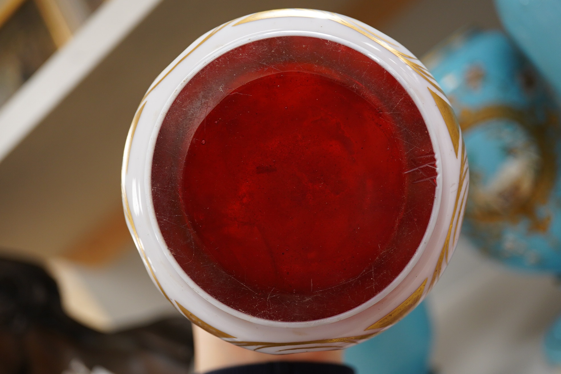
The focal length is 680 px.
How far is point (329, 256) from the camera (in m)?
0.22
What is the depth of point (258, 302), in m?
0.22
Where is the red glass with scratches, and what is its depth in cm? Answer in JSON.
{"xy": [293, 178], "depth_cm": 21.3}
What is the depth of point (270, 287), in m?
0.22
